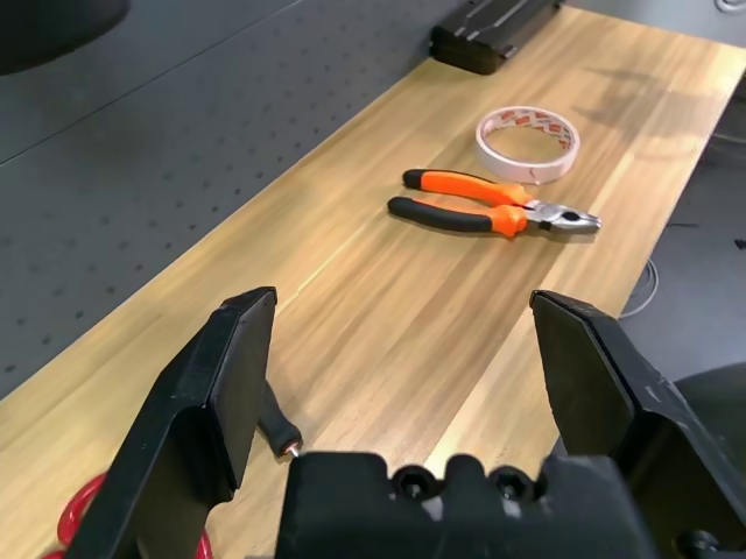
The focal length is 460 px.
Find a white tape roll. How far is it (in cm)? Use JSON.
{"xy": [527, 117], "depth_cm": 42.7}
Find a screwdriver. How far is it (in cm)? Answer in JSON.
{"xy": [283, 437], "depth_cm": 25.6}
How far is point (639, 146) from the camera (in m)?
0.41
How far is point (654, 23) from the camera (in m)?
0.82
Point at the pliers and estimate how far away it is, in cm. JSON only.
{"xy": [514, 210], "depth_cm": 33.9}
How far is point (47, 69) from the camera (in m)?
0.23
